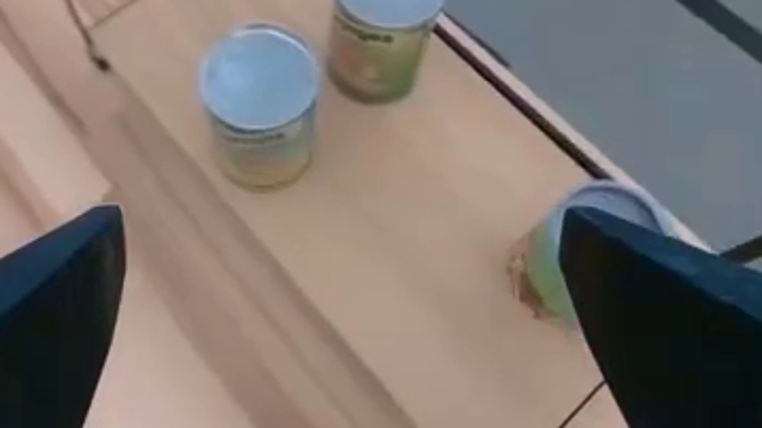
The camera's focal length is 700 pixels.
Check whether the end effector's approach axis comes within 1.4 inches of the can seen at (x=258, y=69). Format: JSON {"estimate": false}
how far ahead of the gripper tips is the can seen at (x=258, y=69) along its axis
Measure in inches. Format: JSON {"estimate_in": 11.1}
